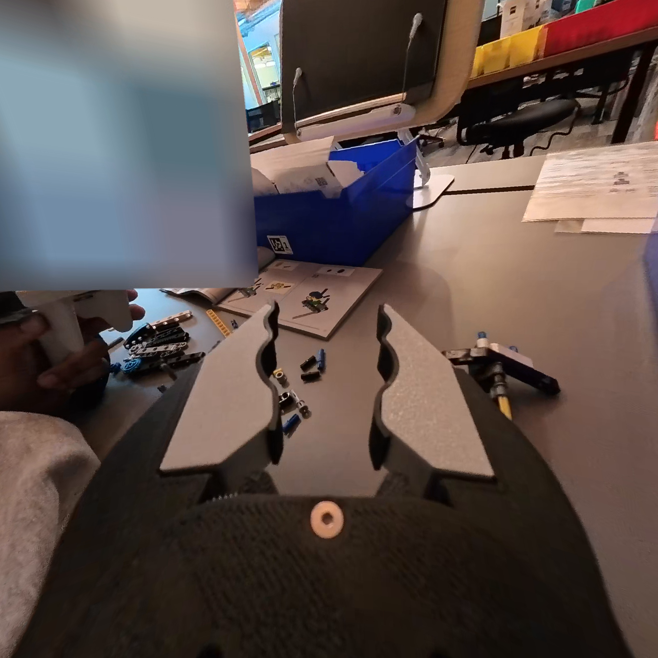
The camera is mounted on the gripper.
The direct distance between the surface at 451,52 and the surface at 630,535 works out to 0.464 metres.
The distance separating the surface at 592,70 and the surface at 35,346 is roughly 1.955 metres.
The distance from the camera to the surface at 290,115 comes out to 0.497 metres.
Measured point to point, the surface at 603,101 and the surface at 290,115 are 4.068 metres apart.
